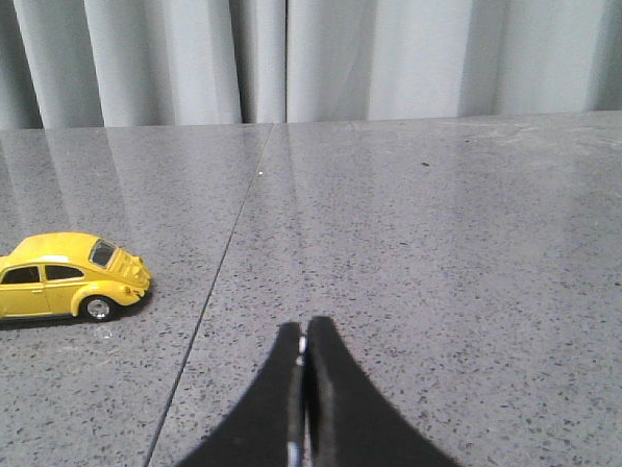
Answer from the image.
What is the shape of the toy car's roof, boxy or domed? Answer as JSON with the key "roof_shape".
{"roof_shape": "domed"}
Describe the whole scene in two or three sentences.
A yellow toy car sits at the left side of a grey speckled surface crossed by a thin dark seam. A pale, vertically folded backdrop runs along the far edge. Dark gripper parts reach into view at the bottom centre.
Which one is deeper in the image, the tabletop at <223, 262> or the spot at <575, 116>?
The spot at <575, 116> sits farther back.
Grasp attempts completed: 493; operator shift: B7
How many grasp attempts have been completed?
493 grasp attempts have been completed.
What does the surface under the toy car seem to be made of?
It seems to be made of speckled stone, such as granite.
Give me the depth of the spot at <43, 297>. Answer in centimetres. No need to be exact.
28 cm or so.
